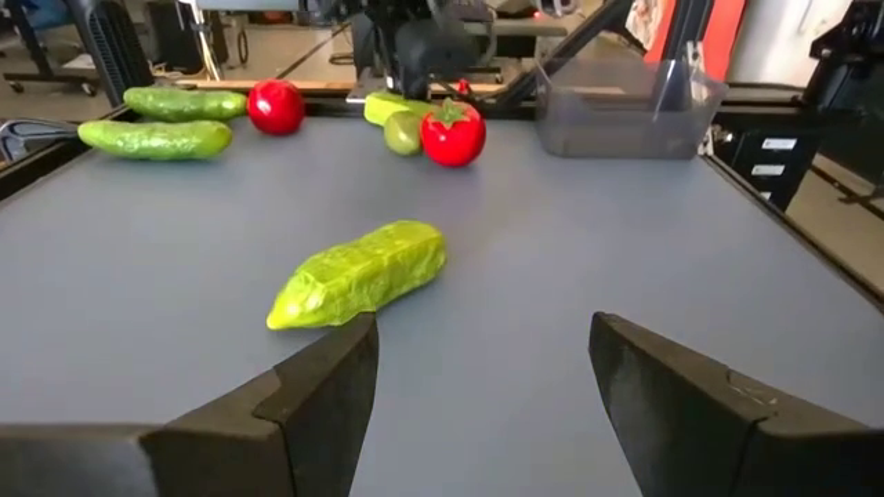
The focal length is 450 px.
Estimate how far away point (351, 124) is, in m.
0.595
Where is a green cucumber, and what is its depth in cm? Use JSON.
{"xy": [368, 274], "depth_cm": 28.0}
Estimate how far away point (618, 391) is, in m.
0.092
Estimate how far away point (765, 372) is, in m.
0.273
